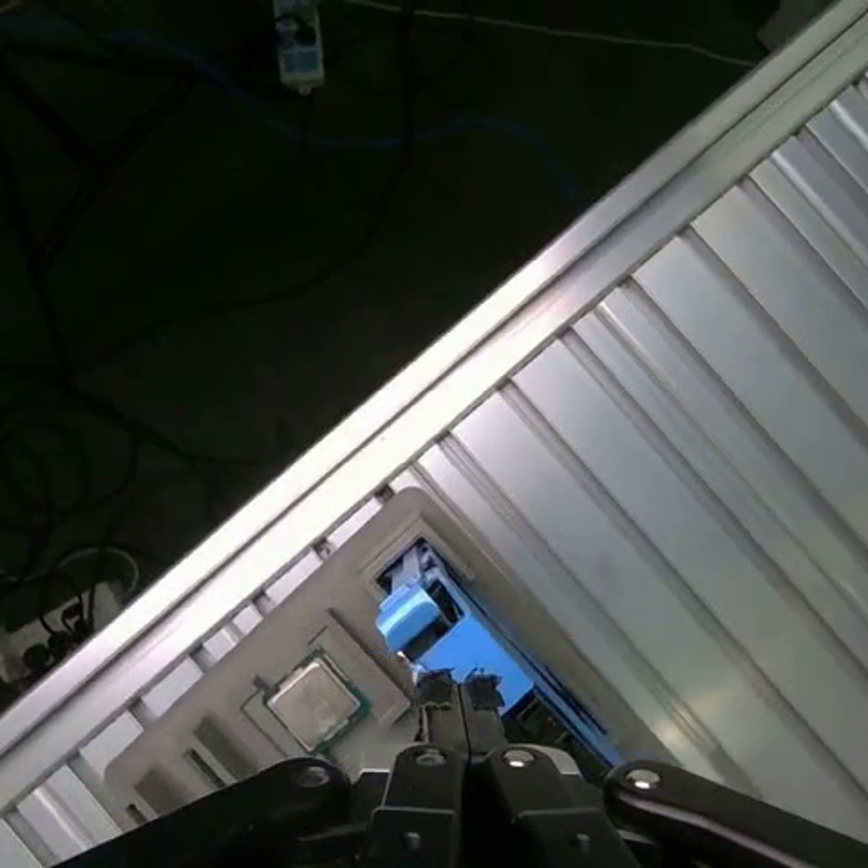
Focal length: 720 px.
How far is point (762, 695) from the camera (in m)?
0.346
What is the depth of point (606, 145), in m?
1.190
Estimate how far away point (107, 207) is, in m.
1.159
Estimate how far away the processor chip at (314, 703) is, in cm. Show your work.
True size ≈ 3.4 cm
Edges: (290, 676), (339, 731)
Size in pixels = √((339 - 290)² + (731 - 676)²) = 74 px
Depth = focal length · true size / size in pixels = 720 · 3.4 / 74 = 33.1 cm
